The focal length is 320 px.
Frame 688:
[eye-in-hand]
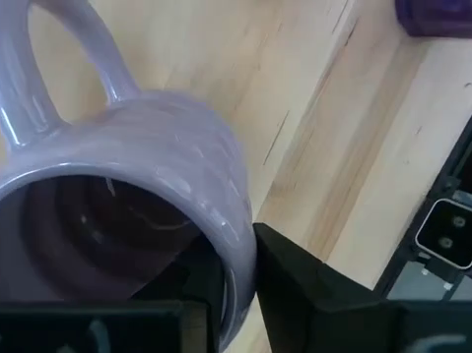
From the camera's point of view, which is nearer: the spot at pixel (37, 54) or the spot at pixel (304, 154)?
The spot at pixel (37, 54).
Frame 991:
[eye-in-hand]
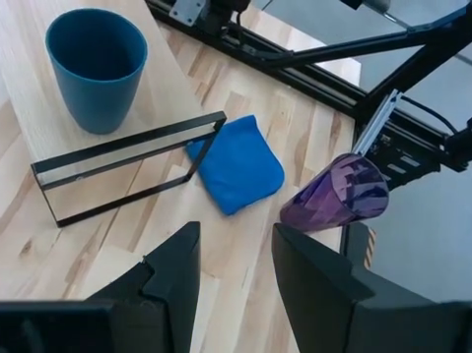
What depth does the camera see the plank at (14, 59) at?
32.7 centimetres.
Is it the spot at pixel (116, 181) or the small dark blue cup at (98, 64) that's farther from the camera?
The spot at pixel (116, 181).
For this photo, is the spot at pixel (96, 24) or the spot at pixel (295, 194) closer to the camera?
The spot at pixel (96, 24).
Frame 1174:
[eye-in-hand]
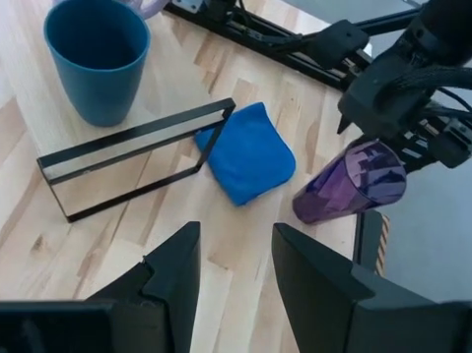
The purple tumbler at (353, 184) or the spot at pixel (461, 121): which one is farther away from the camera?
The purple tumbler at (353, 184).
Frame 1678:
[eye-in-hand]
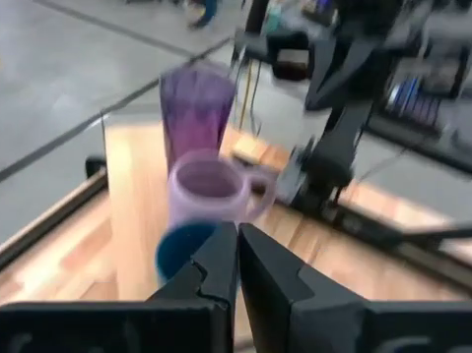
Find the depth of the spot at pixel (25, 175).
168.9 centimetres.
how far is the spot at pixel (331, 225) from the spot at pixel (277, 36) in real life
41.6 centimetres.
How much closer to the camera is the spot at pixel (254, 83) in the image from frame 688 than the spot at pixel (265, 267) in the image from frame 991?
30.3 centimetres.
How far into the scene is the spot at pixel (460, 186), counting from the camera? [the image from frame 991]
214.8 centimetres.
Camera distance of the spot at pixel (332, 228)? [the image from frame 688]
25.4 centimetres.
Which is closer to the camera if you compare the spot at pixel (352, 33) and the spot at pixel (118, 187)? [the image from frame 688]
The spot at pixel (118, 187).
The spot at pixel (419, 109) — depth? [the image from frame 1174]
29.1 centimetres.
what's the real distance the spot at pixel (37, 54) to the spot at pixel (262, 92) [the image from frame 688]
12.5 centimetres.
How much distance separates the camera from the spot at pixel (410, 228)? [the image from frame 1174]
172.5 centimetres.
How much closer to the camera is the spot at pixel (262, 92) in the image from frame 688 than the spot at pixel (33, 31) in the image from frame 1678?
280.1 centimetres.
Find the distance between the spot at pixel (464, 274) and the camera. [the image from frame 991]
184.6 centimetres.
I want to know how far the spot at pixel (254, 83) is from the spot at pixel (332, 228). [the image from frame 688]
13.0 centimetres.
